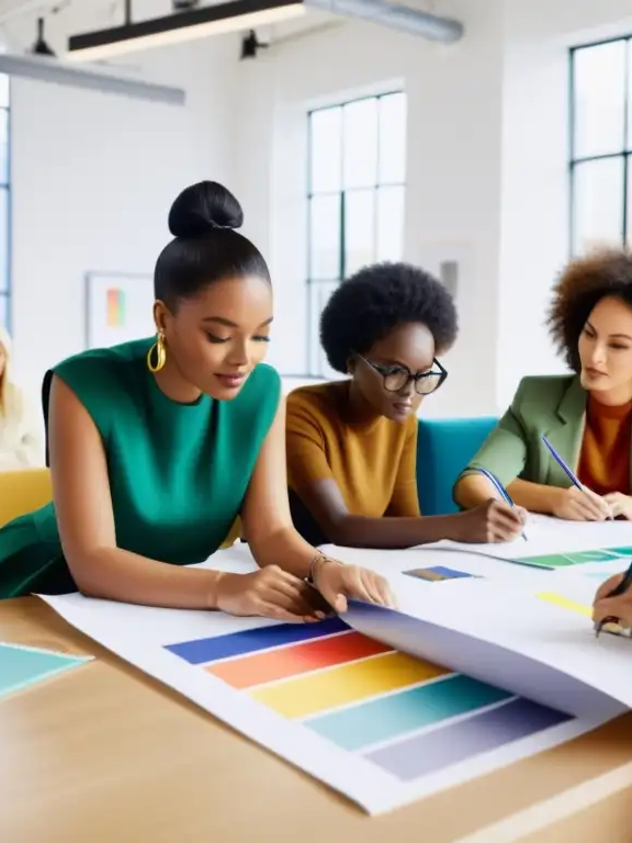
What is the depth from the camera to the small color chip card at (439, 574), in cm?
148.5
